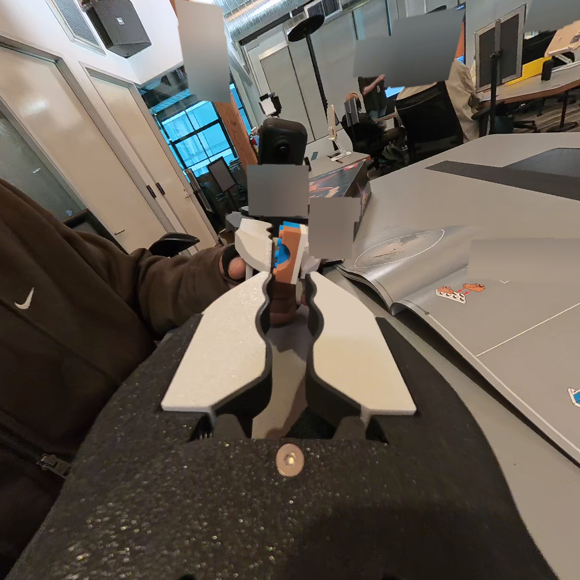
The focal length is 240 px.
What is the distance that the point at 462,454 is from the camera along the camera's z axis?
56mm

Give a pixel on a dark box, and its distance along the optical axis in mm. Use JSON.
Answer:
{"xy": [345, 182], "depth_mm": 453}

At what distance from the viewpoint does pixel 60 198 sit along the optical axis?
1.95m

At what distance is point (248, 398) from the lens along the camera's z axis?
0.07m

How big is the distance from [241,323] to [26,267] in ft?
0.98

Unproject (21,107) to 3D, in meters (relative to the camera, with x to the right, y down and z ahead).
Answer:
(-2.026, -1.378, 1.837)

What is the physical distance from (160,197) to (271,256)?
359.1cm

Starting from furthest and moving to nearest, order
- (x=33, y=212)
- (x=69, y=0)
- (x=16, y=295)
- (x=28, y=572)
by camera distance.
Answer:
(x=69, y=0), (x=33, y=212), (x=16, y=295), (x=28, y=572)

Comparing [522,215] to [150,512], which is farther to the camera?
[522,215]

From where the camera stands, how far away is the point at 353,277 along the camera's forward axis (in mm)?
302

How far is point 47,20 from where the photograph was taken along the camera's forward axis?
224.7 centimetres

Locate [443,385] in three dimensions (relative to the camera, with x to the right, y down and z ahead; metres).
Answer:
(0.044, 0.028, 0.070)

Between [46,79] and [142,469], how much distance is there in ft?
11.57

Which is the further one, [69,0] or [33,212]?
[69,0]

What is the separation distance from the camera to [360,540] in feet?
0.13

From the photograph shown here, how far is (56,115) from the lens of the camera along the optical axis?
211.4cm

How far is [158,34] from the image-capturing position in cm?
318.8

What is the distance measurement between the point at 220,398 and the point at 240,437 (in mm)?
12
